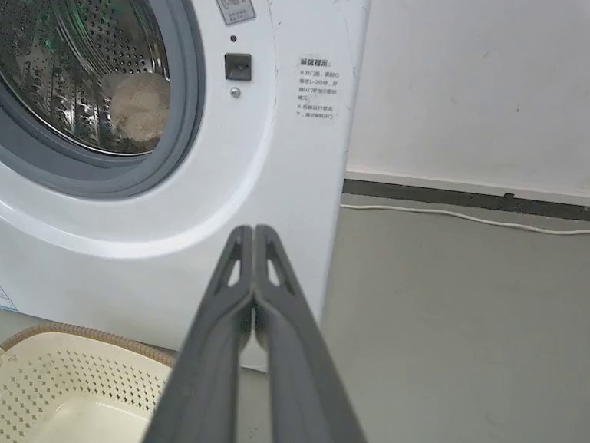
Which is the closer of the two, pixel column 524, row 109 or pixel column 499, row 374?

Pixel column 499, row 374

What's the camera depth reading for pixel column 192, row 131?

0.358 m

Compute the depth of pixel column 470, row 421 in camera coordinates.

0.584 m

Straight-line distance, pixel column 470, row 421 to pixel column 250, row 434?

0.324 m

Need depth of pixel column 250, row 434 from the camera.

0.521 m

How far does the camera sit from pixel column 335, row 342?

0.670 m

